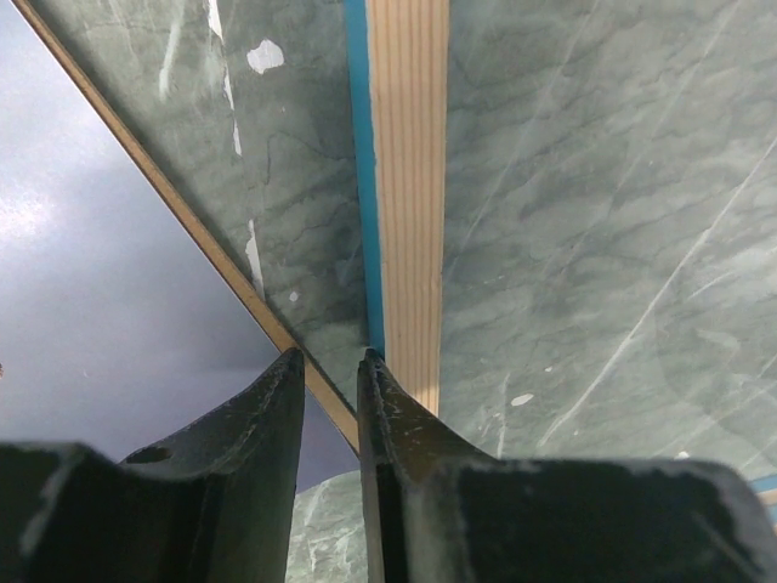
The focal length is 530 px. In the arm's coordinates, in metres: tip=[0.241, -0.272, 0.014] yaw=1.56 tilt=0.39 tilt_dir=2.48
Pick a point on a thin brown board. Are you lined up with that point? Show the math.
Thin brown board: at (322, 391)
Where the gripper would land: (326, 342)
Error right in the image ≈ -0.001 m
Error up in the image ≈ -0.018 m
Image right, in the arm's axes = (cos(yaw), sin(yaw)) = (cos(1.56), sin(1.56)) = (0.011, 1.000)
Image up, in the arm's axes = (-sin(yaw), cos(yaw)) = (-1.000, 0.011)
Move = error right * image right + error up * image up = -0.001 * (0.011, 1.000) + (-0.018) * (-1.000, 0.011) = (0.018, -0.001) m
New position = tip + move = (0.241, -0.272) + (0.018, -0.001) = (0.259, -0.273) m
Length of the move = sqrt(0.018^2 + (-0.001)^2) = 0.018 m
Lined up (within 0.02 m)? 0.018 < 0.02, so yes
